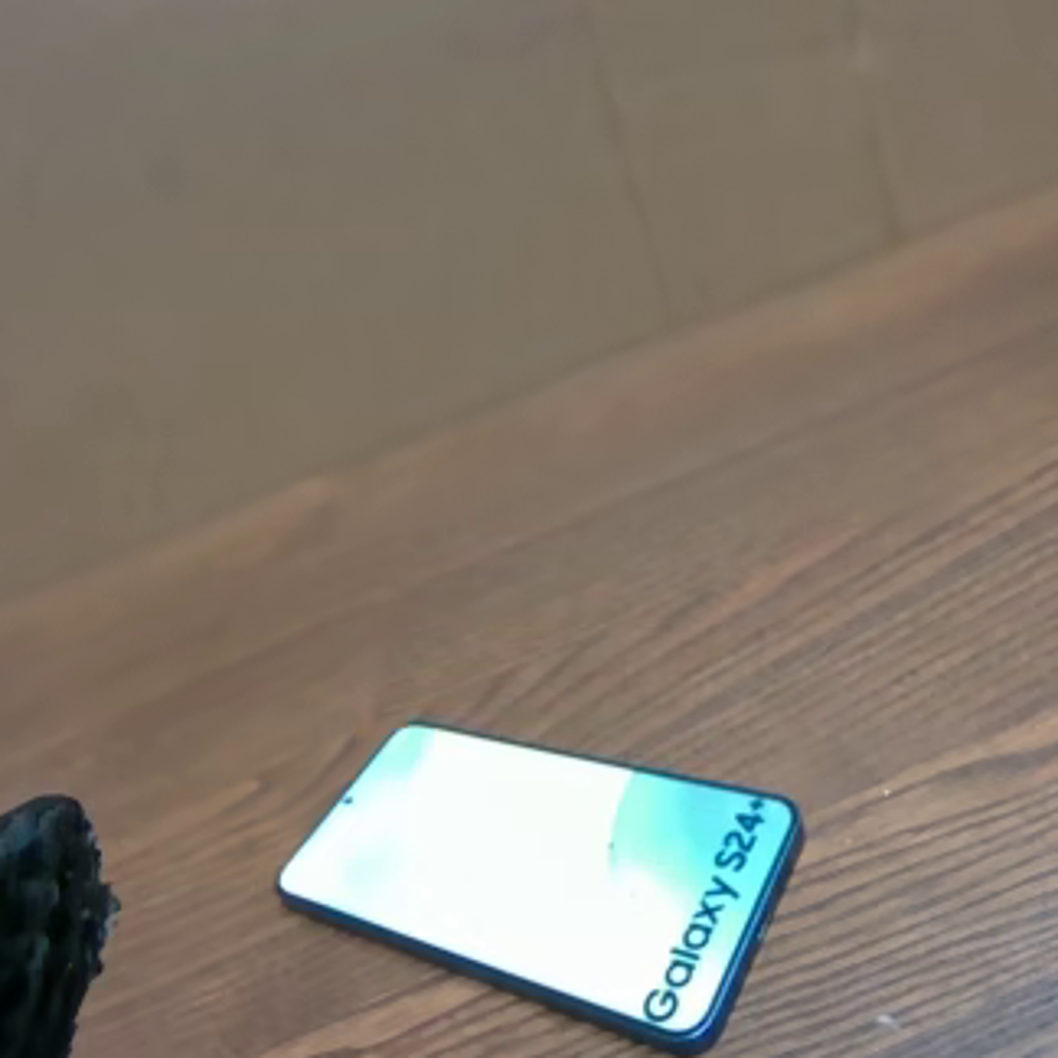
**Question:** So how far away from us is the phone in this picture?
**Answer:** 30.1 cm

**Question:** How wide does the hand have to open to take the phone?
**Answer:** 7.4 cm

